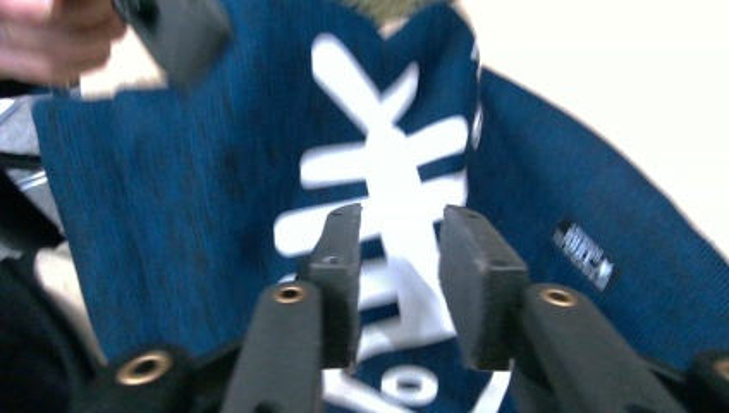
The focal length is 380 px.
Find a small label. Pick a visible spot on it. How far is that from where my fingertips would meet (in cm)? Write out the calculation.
Where the fingertips would meet: pixel (393, 228), depth ~ 11.2 cm
Small label: pixel (585, 250), depth ~ 19.7 cm
Ahead = object depth - fingertip depth = 19.7 - 11.2 = 8.5 cm
Right of the fingertips ~ 10.8 cm
Down from the fingertips ~ 1.7 cm
Distance = sqrt(ahead**2 + right**2 + down**2) = sqrt(8.5**2 + 10.8**2 + 1.7**2) = 13.8 cm
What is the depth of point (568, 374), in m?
0.049
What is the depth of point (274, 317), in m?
0.066
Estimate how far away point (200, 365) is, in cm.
6.5
